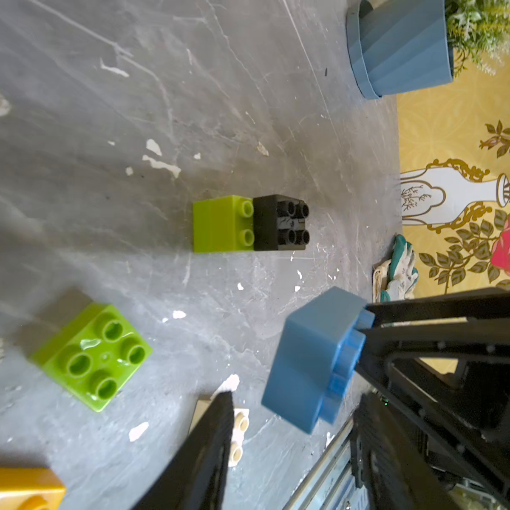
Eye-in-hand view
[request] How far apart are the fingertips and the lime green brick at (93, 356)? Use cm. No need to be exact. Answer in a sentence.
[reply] The fingertips are 9 centimetres from the lime green brick at (93, 356).
